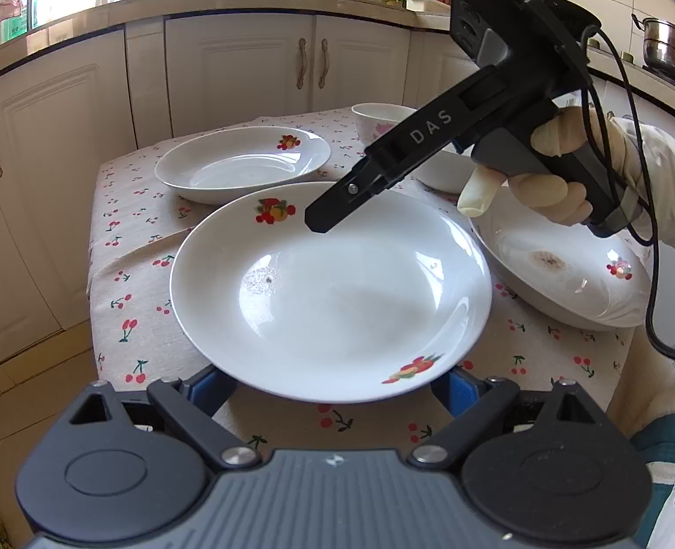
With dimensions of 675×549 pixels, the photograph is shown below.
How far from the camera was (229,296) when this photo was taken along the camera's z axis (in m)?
0.175

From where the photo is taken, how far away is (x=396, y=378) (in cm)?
13.1

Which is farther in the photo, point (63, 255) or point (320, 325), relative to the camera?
point (63, 255)

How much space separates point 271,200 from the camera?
223mm

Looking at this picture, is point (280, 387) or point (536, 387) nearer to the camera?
point (280, 387)

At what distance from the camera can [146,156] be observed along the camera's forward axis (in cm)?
37.3

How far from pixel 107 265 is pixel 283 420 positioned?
0.587 ft

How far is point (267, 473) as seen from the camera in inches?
2.01

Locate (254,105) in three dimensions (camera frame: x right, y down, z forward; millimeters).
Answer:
(-199, -412, 699)

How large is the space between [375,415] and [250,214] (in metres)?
0.149

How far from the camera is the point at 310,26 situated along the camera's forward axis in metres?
0.642

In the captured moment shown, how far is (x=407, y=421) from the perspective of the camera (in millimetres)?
136

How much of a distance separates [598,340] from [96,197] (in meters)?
0.497

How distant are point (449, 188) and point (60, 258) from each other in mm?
806

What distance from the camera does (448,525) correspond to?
39 millimetres

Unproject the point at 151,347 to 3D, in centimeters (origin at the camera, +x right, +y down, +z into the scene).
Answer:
(-10.3, 4.0, 15.6)

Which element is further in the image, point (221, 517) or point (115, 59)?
point (115, 59)

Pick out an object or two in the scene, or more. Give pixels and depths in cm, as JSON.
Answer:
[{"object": "pink-flowered bowl", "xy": [378, 120], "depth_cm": 34.6}, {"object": "cherry-print tablecloth", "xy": [133, 251], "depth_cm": 21.2}, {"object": "plain white bowl", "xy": [443, 172], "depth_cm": 28.6}, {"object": "white deep plate", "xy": [338, 295], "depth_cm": 18.2}, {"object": "stained plate", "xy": [557, 273], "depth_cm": 21.7}]
